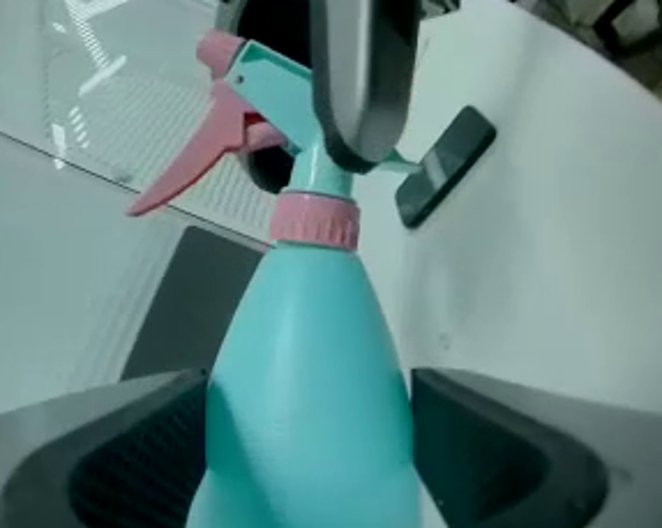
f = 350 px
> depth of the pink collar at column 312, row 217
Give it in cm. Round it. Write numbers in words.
ten centimetres
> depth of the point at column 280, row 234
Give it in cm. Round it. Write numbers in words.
ten centimetres
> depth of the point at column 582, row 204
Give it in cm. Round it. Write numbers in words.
twenty-two centimetres
